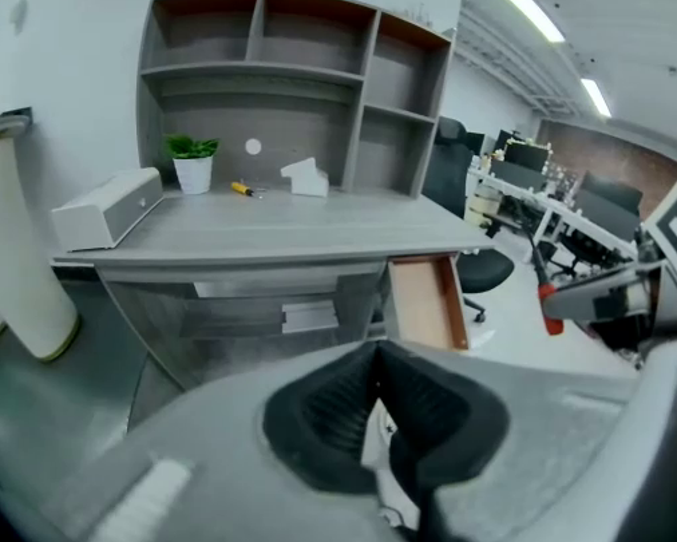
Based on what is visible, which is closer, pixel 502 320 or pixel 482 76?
pixel 502 320

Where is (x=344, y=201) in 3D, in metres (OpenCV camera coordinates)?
(0.014, -0.195, 0.546)

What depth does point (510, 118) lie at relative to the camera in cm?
262.0

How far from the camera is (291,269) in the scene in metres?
0.385

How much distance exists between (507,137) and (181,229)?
493.0 centimetres

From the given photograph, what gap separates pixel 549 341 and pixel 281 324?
166.6 cm

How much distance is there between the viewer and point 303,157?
2.009ft

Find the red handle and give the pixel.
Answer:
(553, 327)

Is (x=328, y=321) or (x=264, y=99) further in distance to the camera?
(x=328, y=321)

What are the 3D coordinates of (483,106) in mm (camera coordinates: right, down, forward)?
(2708, -3121, 2465)

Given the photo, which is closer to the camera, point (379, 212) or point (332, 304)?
point (379, 212)

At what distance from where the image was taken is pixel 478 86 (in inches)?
87.51

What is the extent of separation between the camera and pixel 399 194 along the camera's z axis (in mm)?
675

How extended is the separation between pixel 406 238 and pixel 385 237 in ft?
0.147

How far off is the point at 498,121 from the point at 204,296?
5.270 metres

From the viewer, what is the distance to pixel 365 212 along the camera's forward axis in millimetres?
497

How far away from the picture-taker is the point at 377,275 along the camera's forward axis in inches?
18.25

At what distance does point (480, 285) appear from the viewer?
764 mm
